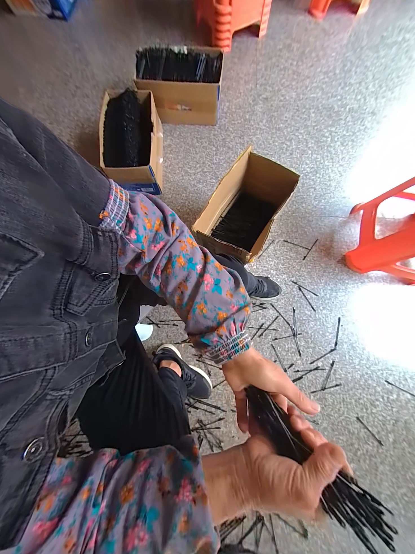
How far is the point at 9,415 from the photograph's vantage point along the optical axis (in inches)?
5.50

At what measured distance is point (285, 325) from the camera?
0.70m

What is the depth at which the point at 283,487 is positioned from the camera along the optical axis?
0.18 metres

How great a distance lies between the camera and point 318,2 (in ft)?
3.36

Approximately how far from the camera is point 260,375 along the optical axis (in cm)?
22.2

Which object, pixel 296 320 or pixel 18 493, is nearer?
pixel 18 493

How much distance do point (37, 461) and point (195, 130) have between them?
1.15 metres

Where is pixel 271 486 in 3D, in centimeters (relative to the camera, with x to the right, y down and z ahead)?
(6.7, 21.9, 18.3)

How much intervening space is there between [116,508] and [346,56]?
1.85 m

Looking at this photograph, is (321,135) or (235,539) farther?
(321,135)

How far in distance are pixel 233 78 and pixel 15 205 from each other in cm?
130.6

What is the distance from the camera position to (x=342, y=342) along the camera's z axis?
26.71 inches

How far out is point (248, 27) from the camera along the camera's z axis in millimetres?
942

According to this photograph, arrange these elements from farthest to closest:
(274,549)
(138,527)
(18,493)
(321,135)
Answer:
(321,135) > (274,549) > (138,527) > (18,493)

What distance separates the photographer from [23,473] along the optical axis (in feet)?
0.48

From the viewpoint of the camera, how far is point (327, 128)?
2.862 feet

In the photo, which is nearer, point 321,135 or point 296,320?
point 296,320

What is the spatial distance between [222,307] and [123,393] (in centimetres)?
31.0

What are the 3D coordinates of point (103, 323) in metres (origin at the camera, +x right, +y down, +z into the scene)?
(-0.141, 0.063, 0.237)

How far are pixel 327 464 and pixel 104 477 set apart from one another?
0.891 feet

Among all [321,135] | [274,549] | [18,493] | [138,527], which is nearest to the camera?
[18,493]

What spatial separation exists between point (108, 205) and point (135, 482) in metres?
0.33

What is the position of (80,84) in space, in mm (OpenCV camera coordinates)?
(-680, -1027, 932)
